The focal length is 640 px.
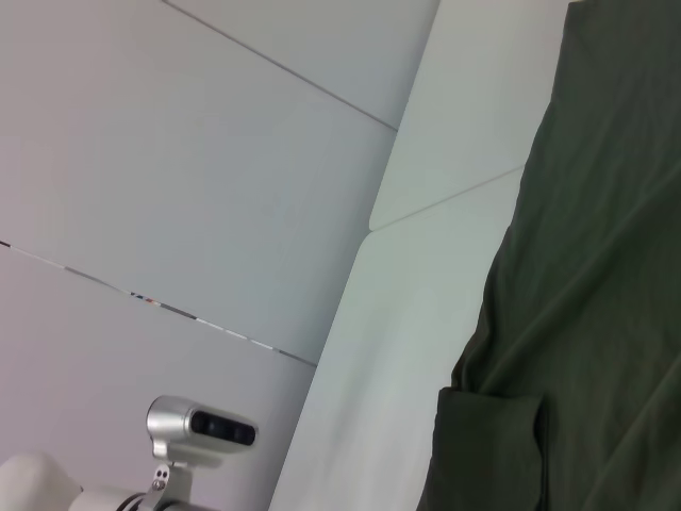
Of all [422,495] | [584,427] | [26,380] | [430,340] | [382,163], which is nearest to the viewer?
[584,427]

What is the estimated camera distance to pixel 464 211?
69.3 cm

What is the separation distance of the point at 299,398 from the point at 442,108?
1.534ft

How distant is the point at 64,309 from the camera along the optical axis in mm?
852

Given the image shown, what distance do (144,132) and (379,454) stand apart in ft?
1.805

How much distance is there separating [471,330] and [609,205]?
0.167m

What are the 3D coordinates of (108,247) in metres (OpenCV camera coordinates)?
(-0.323, -0.015, 0.878)

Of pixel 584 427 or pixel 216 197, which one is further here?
pixel 216 197

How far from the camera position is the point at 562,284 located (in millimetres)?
482

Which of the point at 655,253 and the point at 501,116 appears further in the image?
the point at 501,116

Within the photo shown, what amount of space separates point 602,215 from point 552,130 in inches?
5.47

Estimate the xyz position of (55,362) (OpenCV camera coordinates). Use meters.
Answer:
(-0.375, 0.134, 0.840)

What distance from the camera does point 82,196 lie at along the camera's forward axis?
86.9cm

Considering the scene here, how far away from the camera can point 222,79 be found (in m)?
0.946

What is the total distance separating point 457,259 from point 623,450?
12.46 inches

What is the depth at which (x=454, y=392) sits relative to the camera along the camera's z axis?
1.689 ft

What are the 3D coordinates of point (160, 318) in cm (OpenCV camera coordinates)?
(-25.9, 8.4, 89.9)

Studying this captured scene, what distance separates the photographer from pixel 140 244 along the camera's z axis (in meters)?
0.895

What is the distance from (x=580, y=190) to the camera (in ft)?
1.700

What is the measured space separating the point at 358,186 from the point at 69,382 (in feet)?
1.634

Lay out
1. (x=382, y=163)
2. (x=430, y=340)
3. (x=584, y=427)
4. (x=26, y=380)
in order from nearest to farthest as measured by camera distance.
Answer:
(x=584, y=427) < (x=430, y=340) < (x=26, y=380) < (x=382, y=163)

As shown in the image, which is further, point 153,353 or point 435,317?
point 153,353

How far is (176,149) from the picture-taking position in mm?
917
